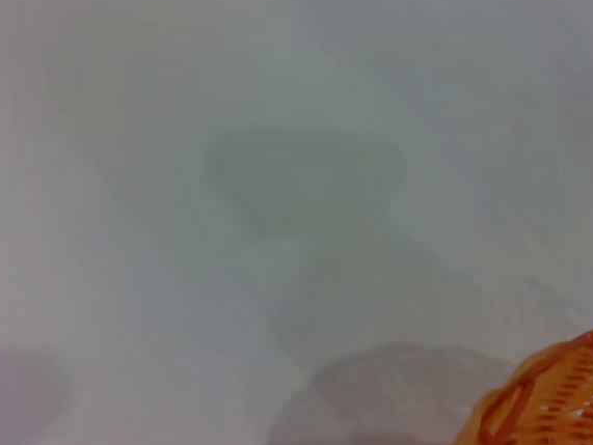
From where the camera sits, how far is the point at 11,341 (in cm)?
23.0

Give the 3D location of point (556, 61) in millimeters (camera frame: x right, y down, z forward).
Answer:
(179, -111, 444)

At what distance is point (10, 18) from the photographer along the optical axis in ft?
0.954

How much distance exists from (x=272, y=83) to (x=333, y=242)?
0.094 m

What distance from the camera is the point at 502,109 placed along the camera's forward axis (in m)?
0.399

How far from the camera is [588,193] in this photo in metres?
0.394

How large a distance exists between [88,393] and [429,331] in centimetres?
15.6

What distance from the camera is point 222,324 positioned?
0.264m

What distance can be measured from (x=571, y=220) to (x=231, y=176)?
0.208 m

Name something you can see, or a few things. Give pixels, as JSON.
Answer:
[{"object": "basket", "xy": [556, 409]}]

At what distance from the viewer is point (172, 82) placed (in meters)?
0.310

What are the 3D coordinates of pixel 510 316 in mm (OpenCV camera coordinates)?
(108, 48, 326)

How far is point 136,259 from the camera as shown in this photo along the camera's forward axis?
10.33 inches

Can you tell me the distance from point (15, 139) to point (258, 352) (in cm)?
13.6

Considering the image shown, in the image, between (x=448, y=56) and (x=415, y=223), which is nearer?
(x=415, y=223)

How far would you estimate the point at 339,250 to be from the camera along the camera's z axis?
30.3 centimetres

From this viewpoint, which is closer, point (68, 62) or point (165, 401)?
point (165, 401)

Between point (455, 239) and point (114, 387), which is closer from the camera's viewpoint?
point (114, 387)
